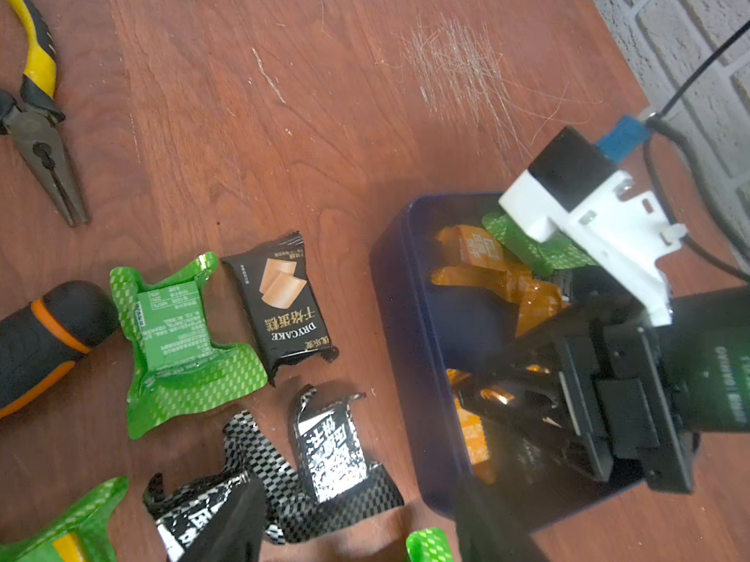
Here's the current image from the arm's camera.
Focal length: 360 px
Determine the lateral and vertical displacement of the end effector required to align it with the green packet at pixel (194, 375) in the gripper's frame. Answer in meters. 0.090 meters to the left, 0.037 meters down
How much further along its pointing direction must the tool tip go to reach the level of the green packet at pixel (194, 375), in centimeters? 8.8 centimeters
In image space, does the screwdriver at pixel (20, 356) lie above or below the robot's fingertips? above
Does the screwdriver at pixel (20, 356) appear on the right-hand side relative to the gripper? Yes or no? no
